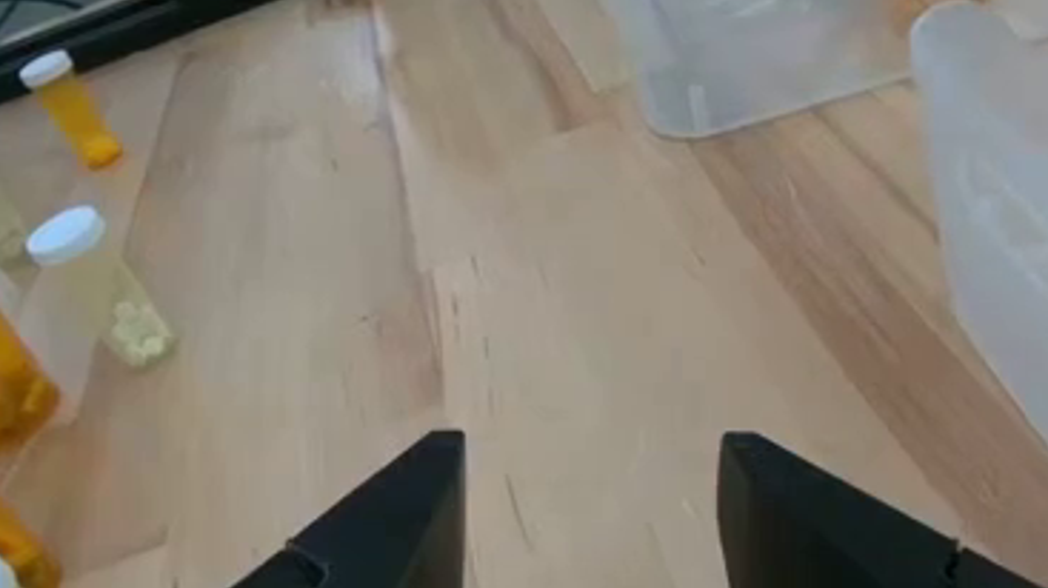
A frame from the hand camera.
If the image were rotated by two quarter turns, would the small pale bottle at (75, 249) sit on the left or right?
[A] left
[B] right
[B]
If this image were projected onto a see-through screen, is the small pale bottle at (75, 249) on the right or left for viewers behind the screen?
[A] right
[B] left
[A]
